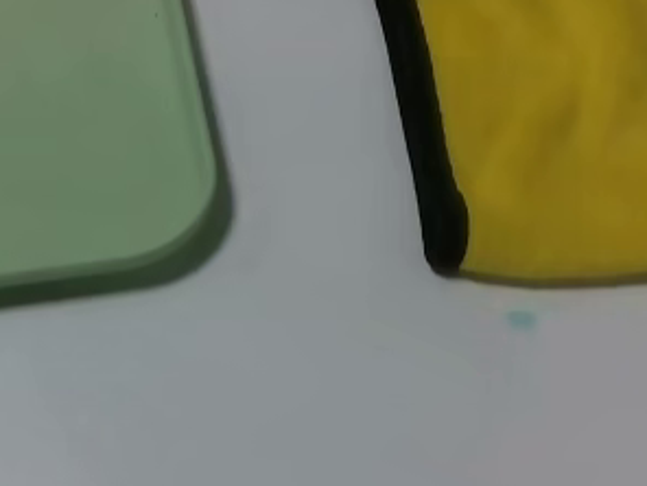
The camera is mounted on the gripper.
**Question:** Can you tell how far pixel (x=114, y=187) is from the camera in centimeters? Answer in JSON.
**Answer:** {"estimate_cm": 45.6}

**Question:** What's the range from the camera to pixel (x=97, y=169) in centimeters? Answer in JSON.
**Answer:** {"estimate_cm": 45.9}

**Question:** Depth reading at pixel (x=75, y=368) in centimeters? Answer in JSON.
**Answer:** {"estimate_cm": 42.3}

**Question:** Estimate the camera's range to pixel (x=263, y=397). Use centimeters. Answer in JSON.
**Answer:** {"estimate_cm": 42.1}

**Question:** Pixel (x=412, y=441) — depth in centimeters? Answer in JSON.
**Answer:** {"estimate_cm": 41.5}

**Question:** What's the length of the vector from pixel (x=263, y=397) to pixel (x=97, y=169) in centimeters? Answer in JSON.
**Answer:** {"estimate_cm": 10.3}

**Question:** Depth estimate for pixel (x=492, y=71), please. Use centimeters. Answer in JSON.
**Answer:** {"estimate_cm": 49.0}

